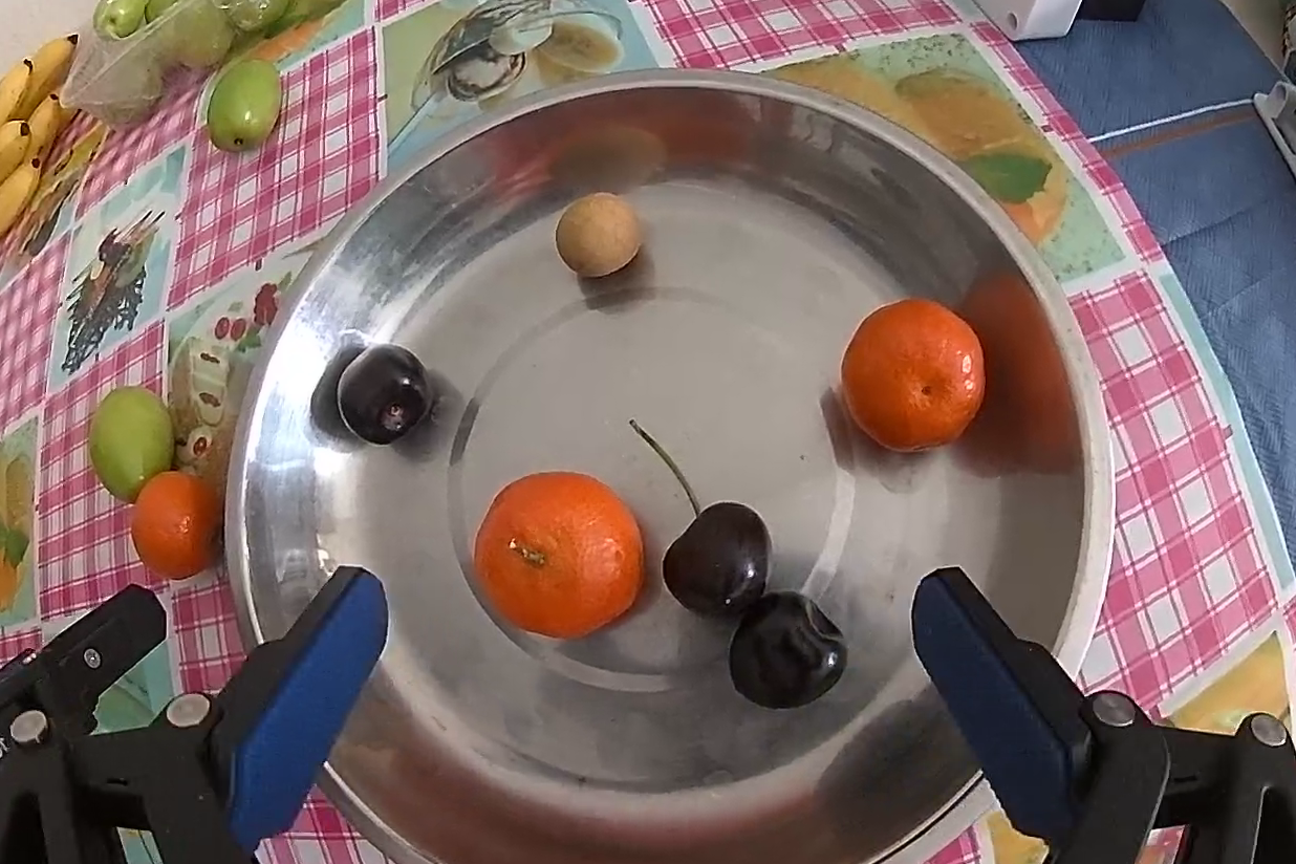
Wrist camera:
In order to be centred horizontally, the steel plate near 1016,259 would have to be shifted to the left.
Measured along the camera's axes, the move that sends the small tan fruit near 599,235 to where the steel plate near 1016,259 is comes to 106 mm to the right, 11 mm down and 37 mm back.
